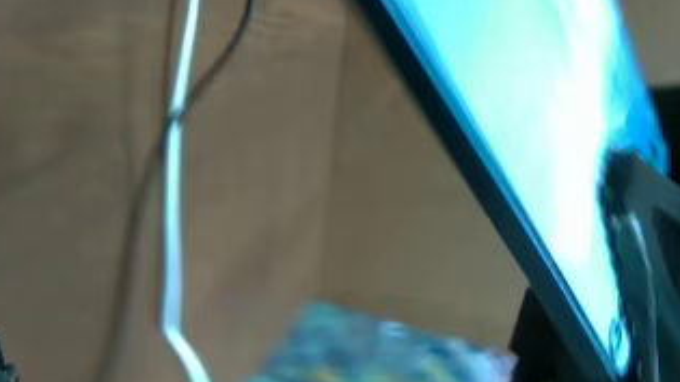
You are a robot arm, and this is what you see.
**Under 20 centimeters from the camera, the spot at 109,152?**
No

**From the camera's point of view, which is nearer: the spot at 182,152 or the spot at 318,96?**
The spot at 182,152 and the spot at 318,96 differ in depth, and the closer of them is the spot at 182,152.

**Give the depth of the spot at 165,149 relative to the camera.**
The distance between the camera and the spot at 165,149 comes out to 52.4 centimeters.

**How far off is the spot at 357,143 from whoever took this picture?**
The spot at 357,143 lies at roughly 93.4 centimeters from the camera.

**Please report the distance between the lens and the spot at 428,359.**
The distance between the lens and the spot at 428,359 is 103.7 centimeters.

**I want to know how far the spot at 378,216 is from the camera.**
The spot at 378,216 is at a depth of 96.1 centimeters.

